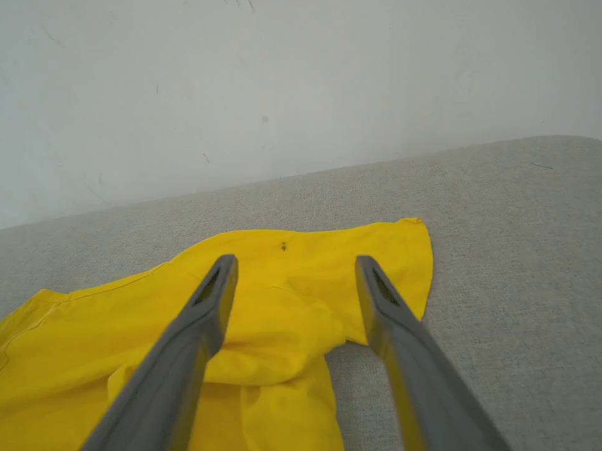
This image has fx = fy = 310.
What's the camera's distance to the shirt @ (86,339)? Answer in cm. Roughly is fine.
24 cm

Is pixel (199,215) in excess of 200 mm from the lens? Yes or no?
yes

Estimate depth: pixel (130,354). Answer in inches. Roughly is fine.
9 in

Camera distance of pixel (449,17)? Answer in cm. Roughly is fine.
40 cm

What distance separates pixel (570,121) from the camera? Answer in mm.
483 mm

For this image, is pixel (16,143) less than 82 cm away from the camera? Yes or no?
yes

